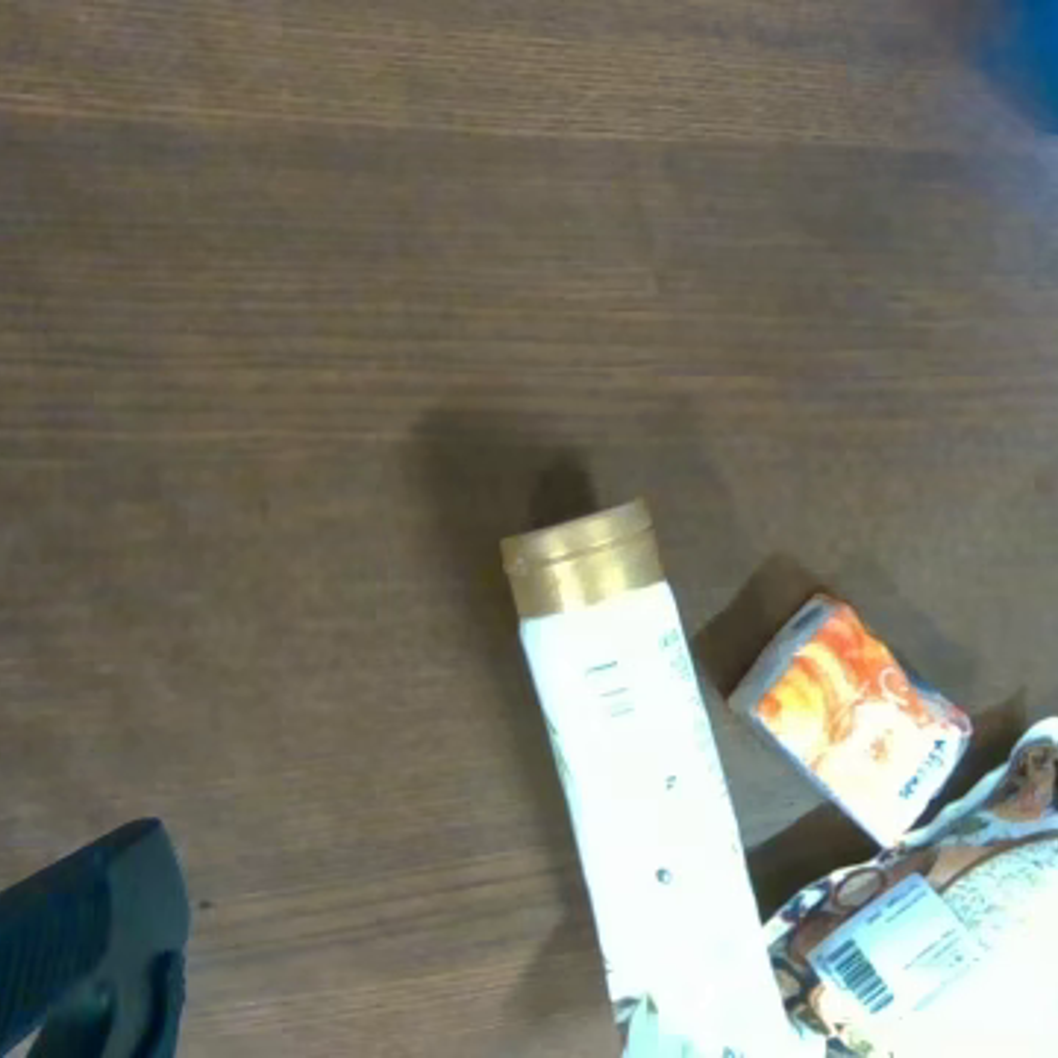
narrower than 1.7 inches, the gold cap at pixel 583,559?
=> yes
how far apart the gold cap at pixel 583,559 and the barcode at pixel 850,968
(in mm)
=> Roughly 167 millimetres.
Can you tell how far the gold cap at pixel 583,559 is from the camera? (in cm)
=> I'd estimate 28.6 centimetres.
